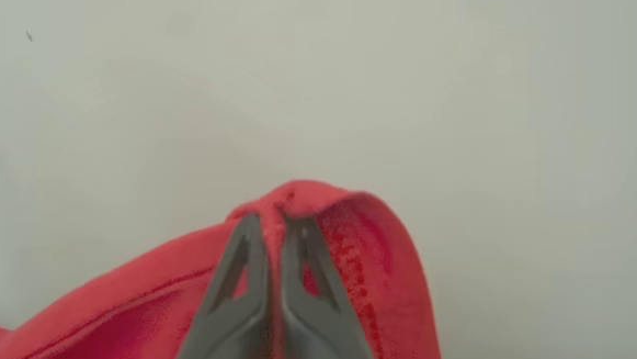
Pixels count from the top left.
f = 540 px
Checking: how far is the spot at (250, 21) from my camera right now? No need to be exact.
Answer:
0.37m
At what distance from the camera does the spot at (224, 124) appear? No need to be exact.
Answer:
0.41m
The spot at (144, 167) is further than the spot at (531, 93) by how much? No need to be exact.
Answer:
0.09m
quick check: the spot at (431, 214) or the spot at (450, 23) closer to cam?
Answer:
the spot at (450, 23)
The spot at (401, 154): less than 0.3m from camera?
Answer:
no
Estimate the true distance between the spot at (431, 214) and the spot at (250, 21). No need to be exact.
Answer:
0.19m
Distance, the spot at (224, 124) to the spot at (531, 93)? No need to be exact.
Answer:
0.22m
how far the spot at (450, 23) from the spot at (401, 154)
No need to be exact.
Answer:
0.09m
